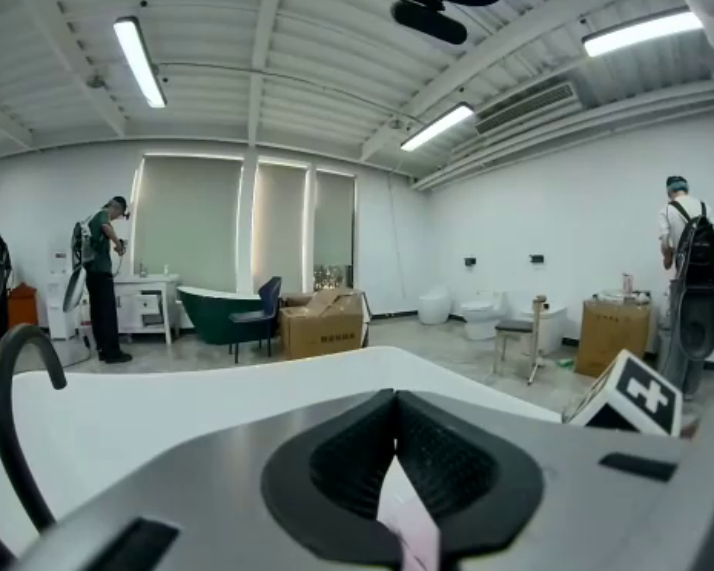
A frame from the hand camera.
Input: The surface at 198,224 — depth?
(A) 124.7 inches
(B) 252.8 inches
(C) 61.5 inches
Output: (A)
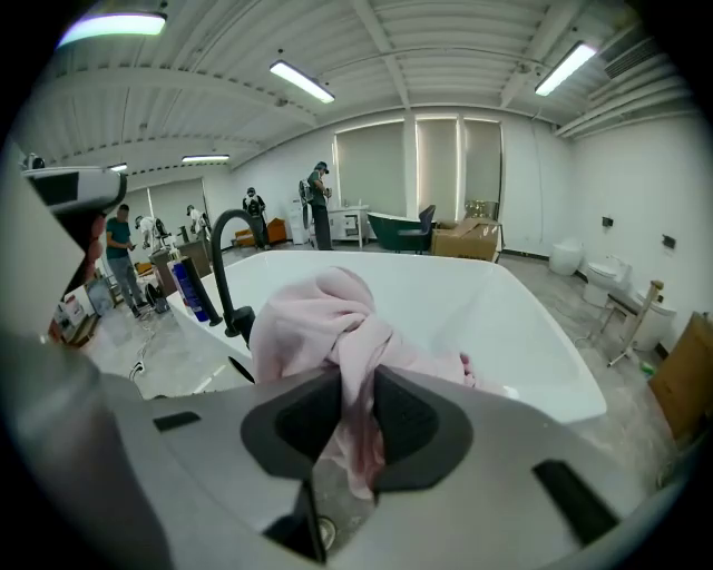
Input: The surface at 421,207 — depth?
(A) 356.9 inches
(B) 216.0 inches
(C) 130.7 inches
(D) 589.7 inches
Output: (C)
